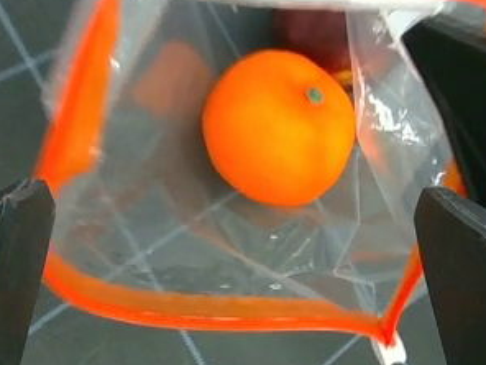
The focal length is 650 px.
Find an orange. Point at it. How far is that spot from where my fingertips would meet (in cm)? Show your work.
Where the fingertips would meet: at (233, 202), depth: about 14.9 cm
Orange: at (276, 112), depth: about 29.9 cm
Forward = object depth - fingertip depth = 29.9 - 14.9 = 15.0 cm
Right of the fingertips: about 1.7 cm
Down from the fingertips: about -2.3 cm
Straight-line distance = sqrt(forward^2 + right^2 + down^2) = sqrt(15.0^2 + 1.7^2 + (-2.3)^2) = 15.3 cm
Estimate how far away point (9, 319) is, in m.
0.123
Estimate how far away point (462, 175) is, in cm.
20.0
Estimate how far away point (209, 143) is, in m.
0.315
